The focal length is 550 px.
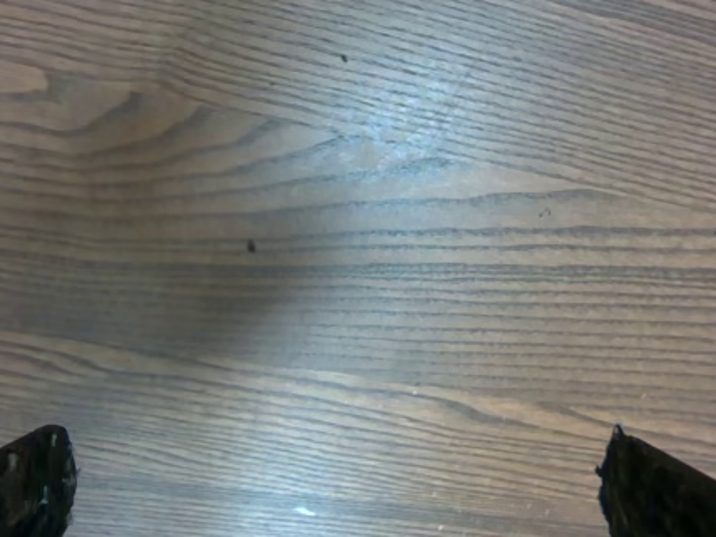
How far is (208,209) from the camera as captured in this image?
0.26m

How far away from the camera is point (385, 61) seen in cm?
25.4

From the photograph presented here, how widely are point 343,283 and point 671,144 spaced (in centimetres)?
18.5

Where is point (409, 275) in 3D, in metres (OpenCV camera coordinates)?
(0.026, 0.003, 0.279)

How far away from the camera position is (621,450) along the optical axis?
0.299 ft

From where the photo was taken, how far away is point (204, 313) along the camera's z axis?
0.878ft

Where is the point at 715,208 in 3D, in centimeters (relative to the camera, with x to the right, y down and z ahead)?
(19.3, -3.3, 29.6)

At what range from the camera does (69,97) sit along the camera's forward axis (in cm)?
23.8

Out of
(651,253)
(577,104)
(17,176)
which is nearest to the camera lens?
(17,176)

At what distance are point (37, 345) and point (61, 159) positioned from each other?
91mm

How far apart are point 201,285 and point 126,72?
0.336 feet

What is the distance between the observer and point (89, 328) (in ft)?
0.86

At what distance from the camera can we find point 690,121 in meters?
0.28

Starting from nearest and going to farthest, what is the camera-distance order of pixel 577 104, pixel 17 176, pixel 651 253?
1. pixel 17 176
2. pixel 577 104
3. pixel 651 253

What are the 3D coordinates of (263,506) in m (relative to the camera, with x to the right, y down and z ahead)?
(-0.052, 0.130, 0.295)

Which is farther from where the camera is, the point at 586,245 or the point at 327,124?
the point at 586,245

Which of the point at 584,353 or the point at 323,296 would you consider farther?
the point at 584,353

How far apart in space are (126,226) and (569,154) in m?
0.22

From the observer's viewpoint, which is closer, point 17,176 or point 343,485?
point 17,176

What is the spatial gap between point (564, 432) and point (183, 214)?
241mm

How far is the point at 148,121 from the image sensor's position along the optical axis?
245 millimetres

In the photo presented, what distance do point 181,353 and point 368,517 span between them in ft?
0.46

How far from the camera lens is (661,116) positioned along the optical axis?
0.919ft
